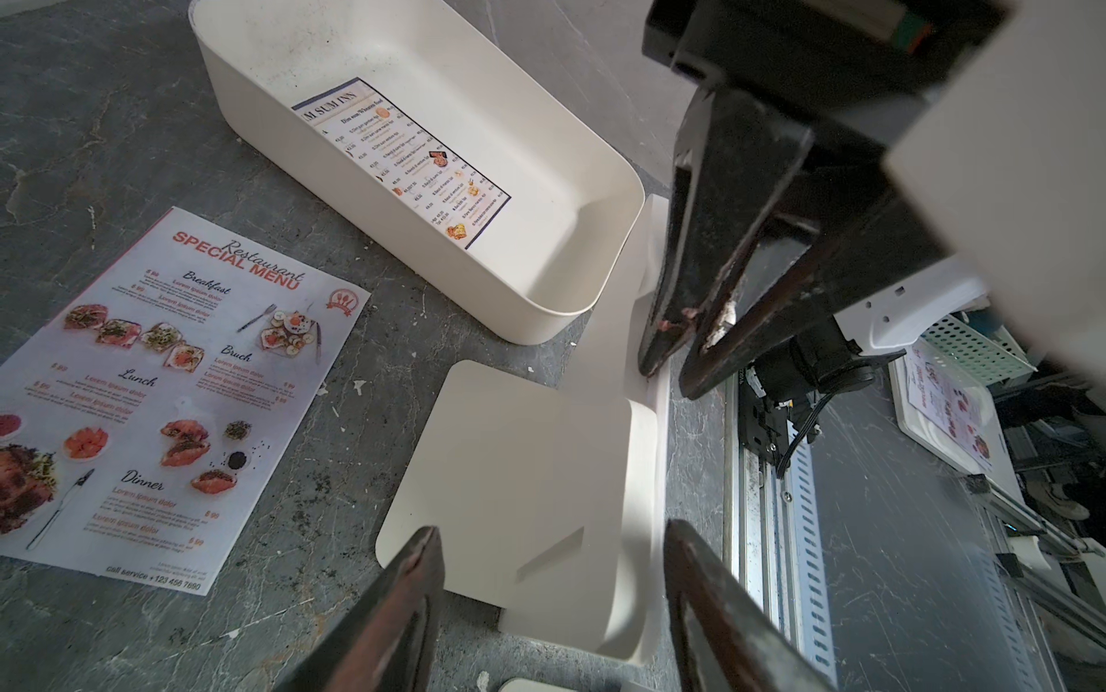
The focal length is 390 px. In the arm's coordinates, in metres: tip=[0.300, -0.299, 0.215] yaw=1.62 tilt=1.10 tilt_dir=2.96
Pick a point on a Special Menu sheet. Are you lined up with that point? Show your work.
Special Menu sheet: at (159, 390)
Spot straight below the gripper: (423, 584)
Gap right in the picture ~ -0.171 m
Gap up in the picture ~ 0.089 m
Picture right, in the arm's axes = (cos(yaw), sin(yaw)) = (cos(1.62), sin(1.62)) = (-0.049, 0.999)
Picture up, in the arm's axes = (-sin(yaw), cos(yaw)) = (-0.999, -0.049)
Move = gap right * picture right + gap up * picture up = -0.171 * (-0.049, 0.999) + 0.089 * (-0.999, -0.049) = (-0.081, -0.175) m
New position = tip + move = (0.300, -0.299) + (-0.081, -0.175) = (0.219, -0.474) m
Distance to move = sqrt((-0.081)**2 + (-0.175)**2) = 0.193 m
Lined up (within 0.02 m)? 0.193 >= 0.02, so no
